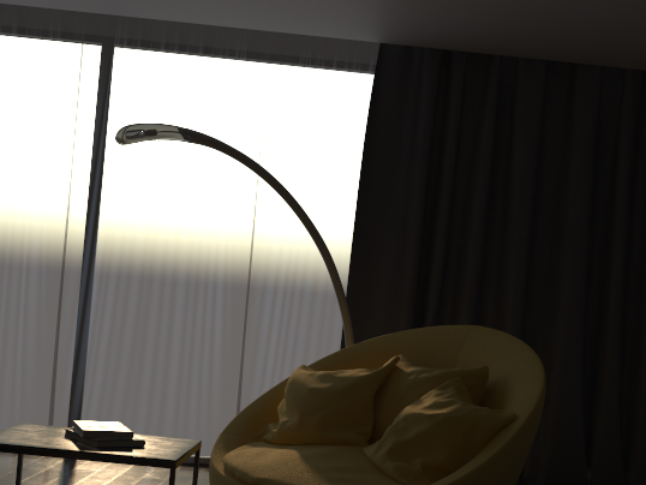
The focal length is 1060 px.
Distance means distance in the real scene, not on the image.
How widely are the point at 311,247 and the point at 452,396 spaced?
2.43 metres

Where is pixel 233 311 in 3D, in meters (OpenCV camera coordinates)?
(-0.53, 0.41, 6.30)

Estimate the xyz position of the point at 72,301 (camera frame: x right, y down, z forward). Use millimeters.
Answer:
(-1486, 355, 6282)

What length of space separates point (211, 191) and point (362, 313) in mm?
1192

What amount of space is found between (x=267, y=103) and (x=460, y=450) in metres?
3.10

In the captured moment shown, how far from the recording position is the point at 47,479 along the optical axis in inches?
213

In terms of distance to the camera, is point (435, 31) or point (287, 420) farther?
point (435, 31)

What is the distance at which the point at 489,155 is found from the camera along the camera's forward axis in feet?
19.8

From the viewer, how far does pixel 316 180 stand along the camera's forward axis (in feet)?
21.0

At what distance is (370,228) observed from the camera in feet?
19.7

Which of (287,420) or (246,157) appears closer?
(287,420)

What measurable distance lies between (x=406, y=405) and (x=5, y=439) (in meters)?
1.75

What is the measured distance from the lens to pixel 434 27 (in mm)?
5478

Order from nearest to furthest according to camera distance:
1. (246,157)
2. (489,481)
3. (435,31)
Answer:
1. (489,481)
2. (246,157)
3. (435,31)

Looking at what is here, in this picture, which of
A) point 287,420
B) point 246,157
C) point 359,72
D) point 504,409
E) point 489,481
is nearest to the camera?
point 489,481

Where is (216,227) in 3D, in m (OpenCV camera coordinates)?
(-0.63, -0.09, 6.28)

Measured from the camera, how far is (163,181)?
631 centimetres

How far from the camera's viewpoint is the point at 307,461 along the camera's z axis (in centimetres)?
406

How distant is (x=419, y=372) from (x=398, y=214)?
1.79 meters

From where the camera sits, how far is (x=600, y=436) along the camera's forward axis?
609cm

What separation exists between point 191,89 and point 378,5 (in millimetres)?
1560

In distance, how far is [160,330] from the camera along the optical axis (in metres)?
6.30
